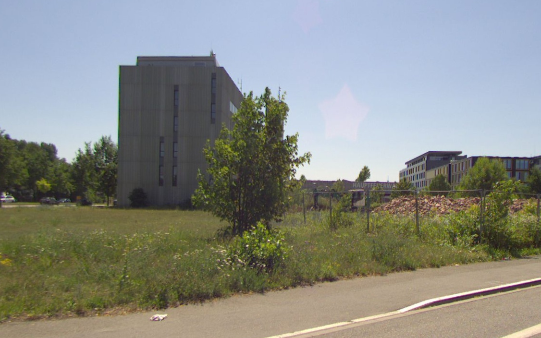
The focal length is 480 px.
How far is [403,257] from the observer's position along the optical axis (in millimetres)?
10793

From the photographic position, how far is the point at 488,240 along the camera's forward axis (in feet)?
44.8

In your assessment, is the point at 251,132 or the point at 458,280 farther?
the point at 251,132

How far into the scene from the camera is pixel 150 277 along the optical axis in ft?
23.7

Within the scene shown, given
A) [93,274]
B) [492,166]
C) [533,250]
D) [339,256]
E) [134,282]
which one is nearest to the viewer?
[134,282]

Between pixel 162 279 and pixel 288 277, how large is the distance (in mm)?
2240

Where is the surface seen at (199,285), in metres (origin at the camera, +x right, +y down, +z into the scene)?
(-1.11, 1.76, 7.44)

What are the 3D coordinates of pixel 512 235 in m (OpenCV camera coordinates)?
(7.80, 2.06, 14.71)

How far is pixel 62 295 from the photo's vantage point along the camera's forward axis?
6.68 metres

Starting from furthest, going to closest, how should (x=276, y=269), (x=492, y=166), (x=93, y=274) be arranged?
(x=492, y=166)
(x=276, y=269)
(x=93, y=274)

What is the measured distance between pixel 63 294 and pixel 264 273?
124 inches

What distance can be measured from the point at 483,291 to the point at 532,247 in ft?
27.1

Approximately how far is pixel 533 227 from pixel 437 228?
3.22 metres

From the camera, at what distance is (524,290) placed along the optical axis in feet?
28.0

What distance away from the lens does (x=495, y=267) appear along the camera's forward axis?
436 inches

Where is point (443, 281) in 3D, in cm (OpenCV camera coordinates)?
(344, 212, 909)

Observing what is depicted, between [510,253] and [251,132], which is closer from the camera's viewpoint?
[510,253]

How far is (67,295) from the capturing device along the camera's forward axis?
686 cm

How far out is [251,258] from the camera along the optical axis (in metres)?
8.23

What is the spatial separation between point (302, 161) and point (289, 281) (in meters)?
8.73

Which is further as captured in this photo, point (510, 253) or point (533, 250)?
point (533, 250)

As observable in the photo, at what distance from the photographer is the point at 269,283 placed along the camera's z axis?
8.26 meters

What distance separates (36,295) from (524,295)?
768 centimetres
